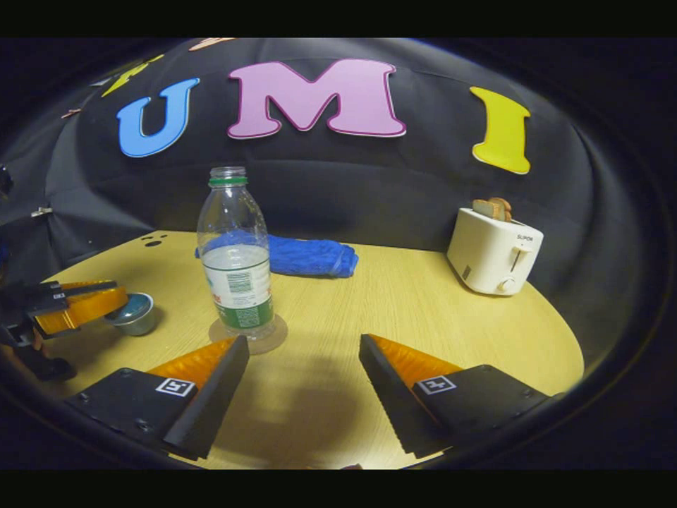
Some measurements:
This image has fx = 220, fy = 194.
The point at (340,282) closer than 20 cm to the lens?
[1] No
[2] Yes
[1] No
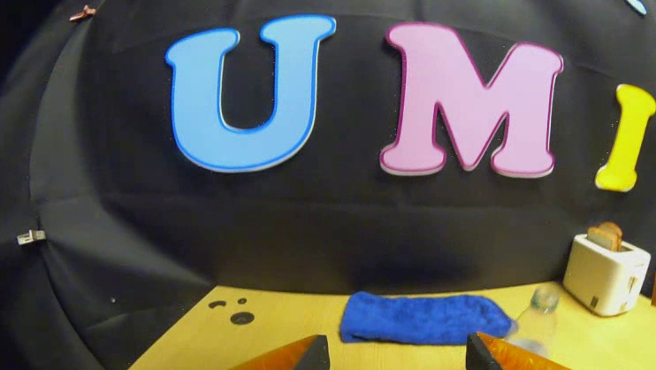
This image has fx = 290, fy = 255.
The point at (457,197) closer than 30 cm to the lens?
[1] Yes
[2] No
[2] No
